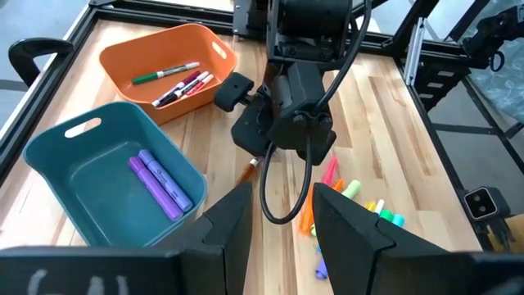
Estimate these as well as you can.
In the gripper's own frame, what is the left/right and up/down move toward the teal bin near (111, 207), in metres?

left 0.222m, down 0.145m

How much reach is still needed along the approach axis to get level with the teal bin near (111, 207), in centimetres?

21.9cm

